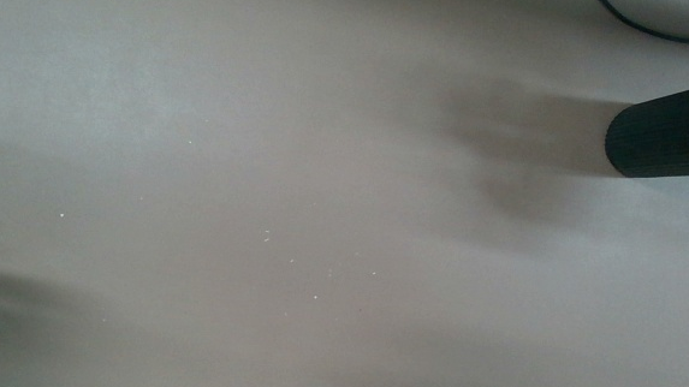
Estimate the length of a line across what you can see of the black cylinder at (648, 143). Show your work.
Physical size ≈ 8.8 cm
Edges: (648, 101), (648, 176)
Size in the image = 176 - 101 = 75 px
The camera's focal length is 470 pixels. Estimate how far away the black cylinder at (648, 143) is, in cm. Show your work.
Depth = focal length · physical size / size in the image = 470 · 8.8 / 75 = 55.1 cm
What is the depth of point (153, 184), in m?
0.596
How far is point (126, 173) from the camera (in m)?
0.593
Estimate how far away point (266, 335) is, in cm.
62.3
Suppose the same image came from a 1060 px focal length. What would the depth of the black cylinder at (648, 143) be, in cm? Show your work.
Depth = focal length · physical size / size in the image = 1060 · 8.8 / 75 = 124.4 cm
